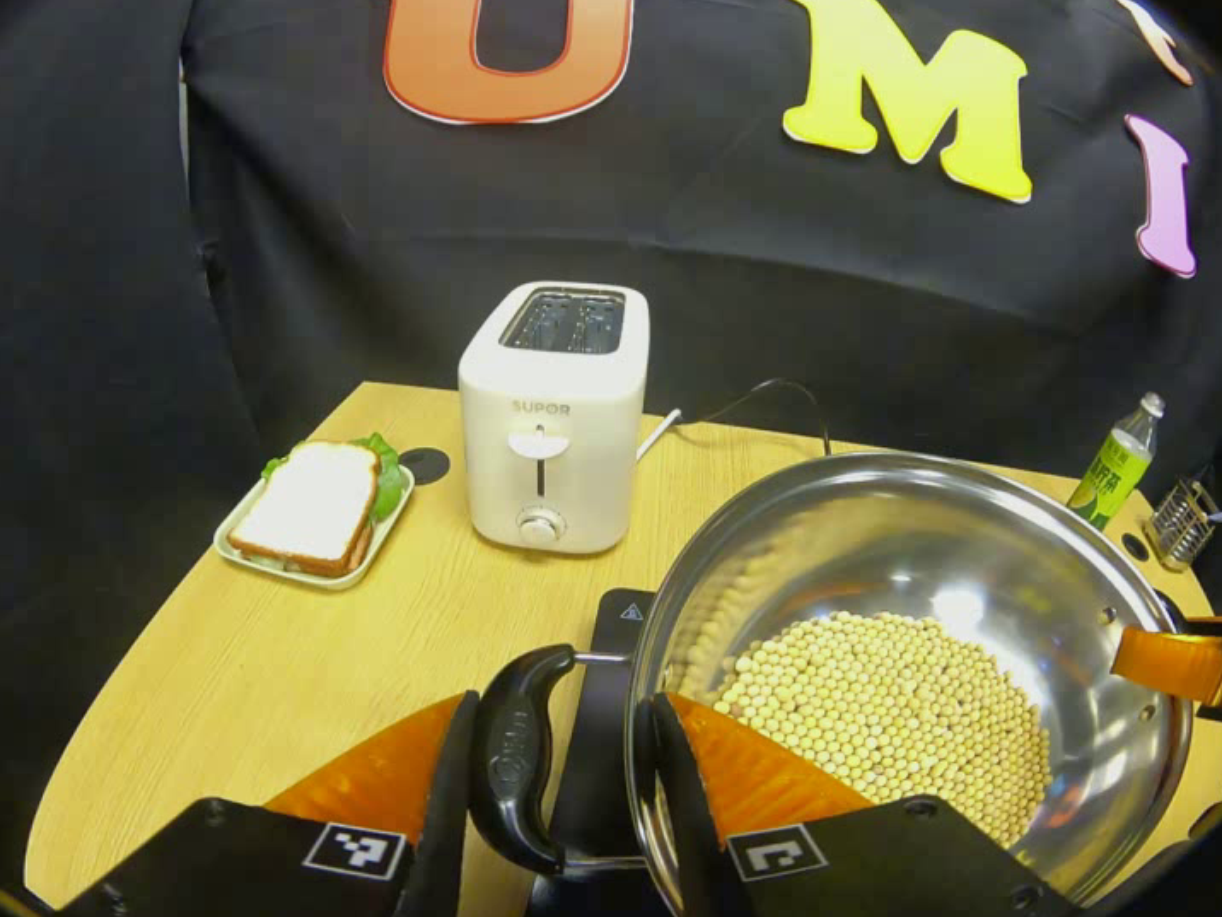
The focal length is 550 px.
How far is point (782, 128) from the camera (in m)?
0.452
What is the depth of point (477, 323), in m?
0.601
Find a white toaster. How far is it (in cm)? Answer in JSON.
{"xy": [553, 367], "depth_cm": 31.6}
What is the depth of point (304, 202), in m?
0.503
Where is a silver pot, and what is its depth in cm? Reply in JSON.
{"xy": [879, 530], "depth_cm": 22.4}
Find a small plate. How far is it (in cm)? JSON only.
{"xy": [256, 564], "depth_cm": 33.2}
